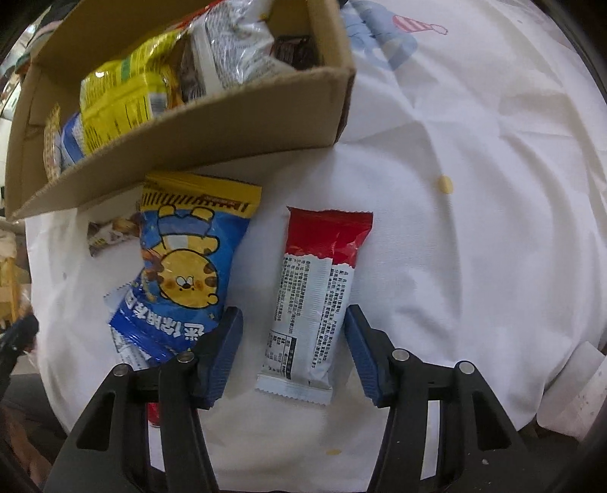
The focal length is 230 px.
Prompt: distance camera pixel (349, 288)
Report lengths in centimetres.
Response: 10.5

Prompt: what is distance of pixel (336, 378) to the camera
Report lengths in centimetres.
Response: 11.2

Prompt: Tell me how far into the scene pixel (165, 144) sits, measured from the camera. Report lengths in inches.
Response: 2.8

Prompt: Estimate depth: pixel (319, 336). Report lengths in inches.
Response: 4.1

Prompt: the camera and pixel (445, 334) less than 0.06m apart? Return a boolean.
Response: false

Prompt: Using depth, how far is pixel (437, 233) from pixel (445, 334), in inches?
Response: 2.2

